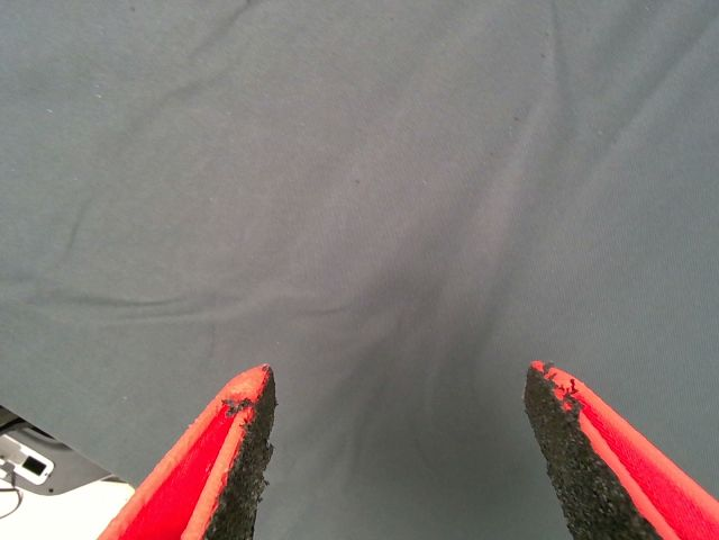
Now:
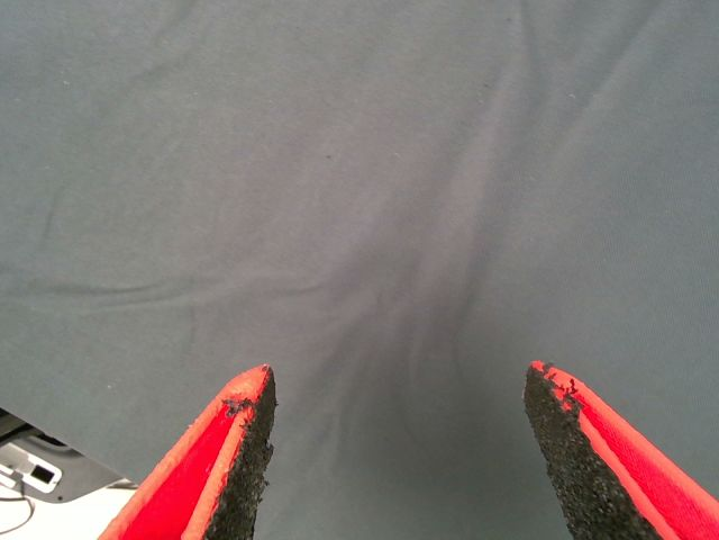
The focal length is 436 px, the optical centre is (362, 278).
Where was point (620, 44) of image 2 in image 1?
[650, 84]
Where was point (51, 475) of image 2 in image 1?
[42, 467]
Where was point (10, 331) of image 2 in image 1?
[29, 339]
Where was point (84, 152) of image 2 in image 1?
[113, 165]
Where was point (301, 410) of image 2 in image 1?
[316, 428]
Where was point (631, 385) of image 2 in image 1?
[642, 417]
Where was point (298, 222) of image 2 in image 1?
[323, 244]
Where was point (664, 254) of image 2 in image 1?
[681, 291]
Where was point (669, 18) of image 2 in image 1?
[699, 61]
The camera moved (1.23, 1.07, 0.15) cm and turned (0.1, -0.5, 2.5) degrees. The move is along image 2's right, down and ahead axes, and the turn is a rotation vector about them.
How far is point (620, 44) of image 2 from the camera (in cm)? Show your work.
In image 1: (650, 84)
Lens distortion: small
Without the rotation = (650, 84) rotated by (-0.1, 0.5, -2.5) degrees = (646, 71)
Parallax in y = 71 - 44 = 27 px
Pixels from centre = 71 - 278 = -207 px
Depth = (focal length × move down - pixels from centre × move ahead) / parallax = (436 × 1.07 - (-207) × 0.15) / 27 = (466.52 - (-31.05)) / 27 = 497.57 / 27 = 18.4 cm
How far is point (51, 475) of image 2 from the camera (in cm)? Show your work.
In image 1: (42, 467)
Lens distortion: small
Without the rotation = (42, 467) rotated by (-0.1, 0.5, -2.5) degrees = (56, 480)
Parallax in x = 56 - 51 = 5 px, too small to triangulate
Depth by eye ≈ 87.5 cm
